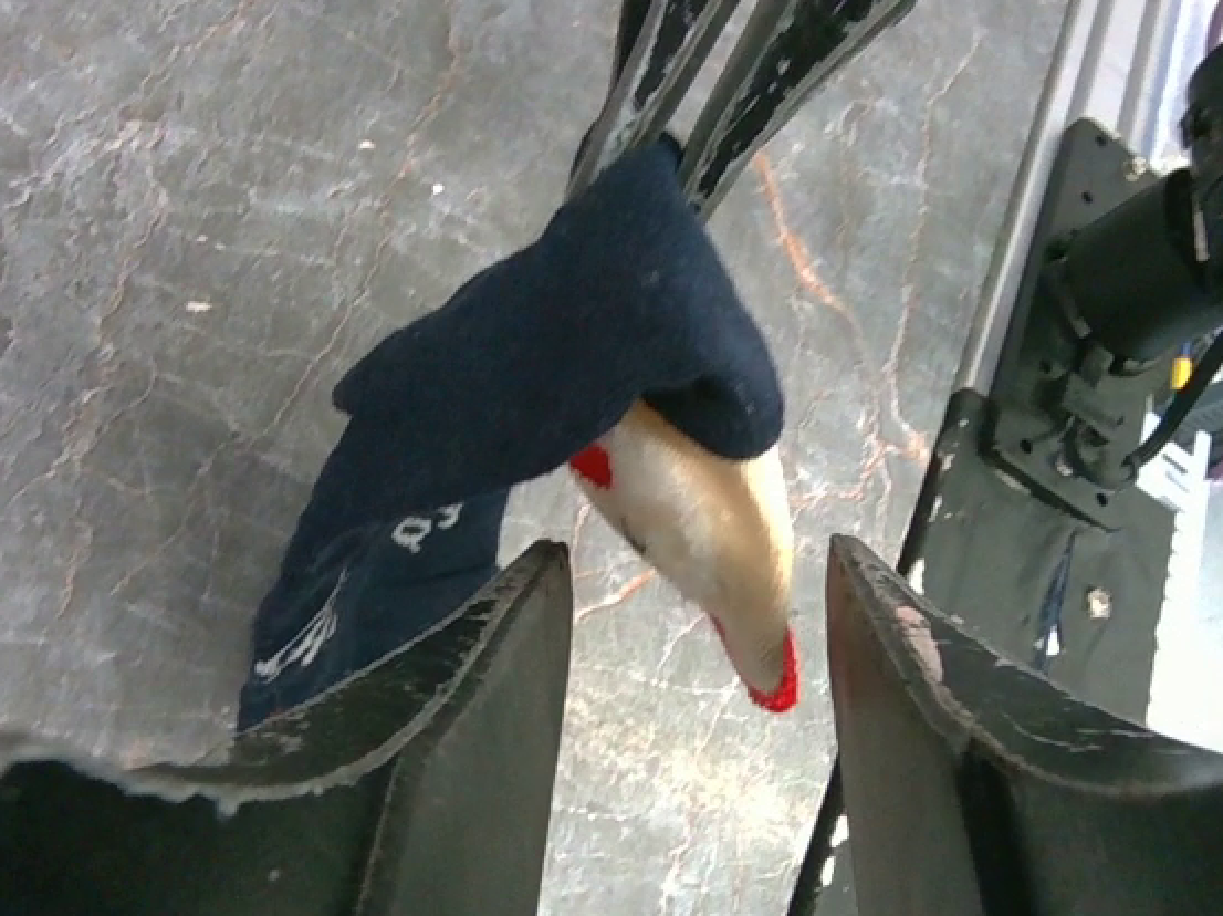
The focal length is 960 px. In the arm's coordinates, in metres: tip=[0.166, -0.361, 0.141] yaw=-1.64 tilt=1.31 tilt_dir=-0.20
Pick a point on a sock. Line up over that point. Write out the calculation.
Sock: pixel (600, 326)
Where the gripper would land: (697, 560)
Error right in the image ≈ -0.030 m
Error up in the image ≈ 0.014 m
Image right, in the arm's axes = (cos(yaw), sin(yaw)) = (cos(-1.64), sin(-1.64)) = (-0.069, -0.998)
Image up, in the arm's axes = (-sin(yaw), cos(yaw)) = (0.998, -0.069)
Move = error right × image right + error up × image up = -0.030 × (-0.069, -0.998) + 0.014 × (0.998, -0.069) = (0.016, 0.029) m
Goal = tip + move = (0.166, -0.361) + (0.016, 0.029) = (0.182, -0.332) m
Length of the move = √(0.016² + 0.029²) = 0.033 m
Lined up before moving (within 0.02 m)? 0.033 ≥ 0.02, so no
